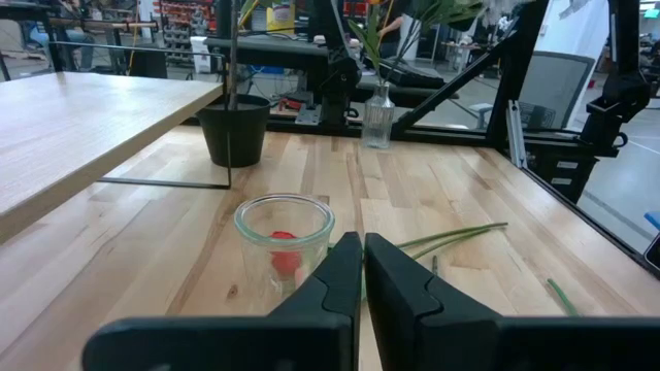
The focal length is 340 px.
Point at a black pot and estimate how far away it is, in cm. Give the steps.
Position in the image: (243, 122)
Endpoints: (203, 131), (264, 131)
Span in pixels = 264 - 203 = 61 px
Physical span ≈ 9.2 cm
Depth = focal length · physical span / span in pixels = 340 · 9.2 / 61 = 51.3 cm
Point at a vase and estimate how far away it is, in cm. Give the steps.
Position in the image: (378, 106)
Endpoints: (366, 113), (393, 117)
Span in pixels = √((393 - 366)² + (117 - 113)²) = 27 px
Physical span ≈ 5.4 cm
Depth = focal length · physical span / span in pixels = 340 · 5.4 / 27 = 68.0 cm
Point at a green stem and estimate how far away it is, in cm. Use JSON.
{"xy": [470, 235], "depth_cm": 41.0}
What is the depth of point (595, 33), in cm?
253.1
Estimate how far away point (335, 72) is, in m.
0.668
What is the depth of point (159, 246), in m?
0.345
